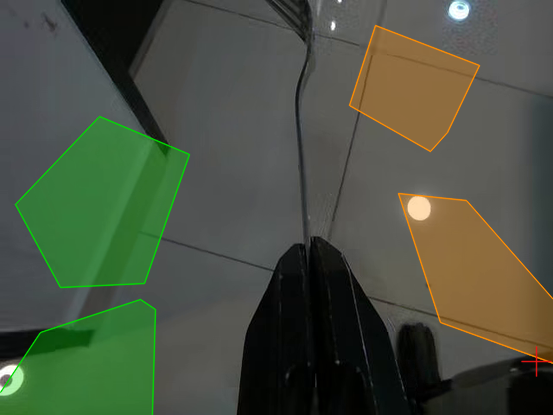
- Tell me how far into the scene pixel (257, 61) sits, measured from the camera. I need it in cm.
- It's 84.0 centimeters away.
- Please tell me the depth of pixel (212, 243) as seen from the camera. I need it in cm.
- Pixel (212, 243) sits about 69.6 centimeters away.
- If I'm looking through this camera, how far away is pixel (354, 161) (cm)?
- The camera is 76.4 centimeters from pixel (354, 161).
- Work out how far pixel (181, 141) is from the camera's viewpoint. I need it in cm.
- It's roughly 76.2 centimeters from the lens.
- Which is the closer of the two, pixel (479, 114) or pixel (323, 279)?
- Looks like pixel (323, 279).
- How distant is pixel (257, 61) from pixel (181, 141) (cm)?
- Approximately 27.1 centimeters.
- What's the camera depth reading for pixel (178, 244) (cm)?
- About 68.8 centimeters.
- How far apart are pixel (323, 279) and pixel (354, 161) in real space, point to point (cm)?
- Just about 70.8 centimeters.
